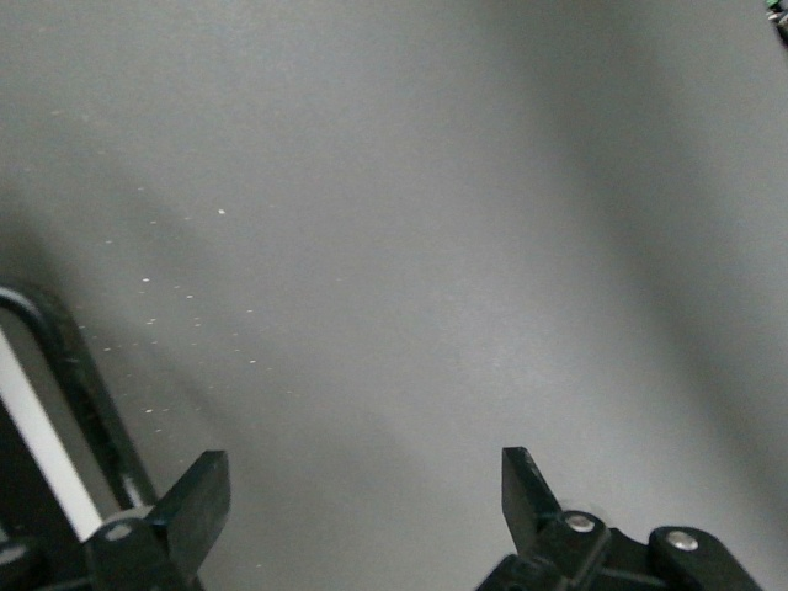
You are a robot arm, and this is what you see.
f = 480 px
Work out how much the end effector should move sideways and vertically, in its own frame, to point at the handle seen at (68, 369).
Left: 12.0 centimetres, up: 3.3 centimetres.
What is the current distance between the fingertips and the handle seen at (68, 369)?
12.7 centimetres.
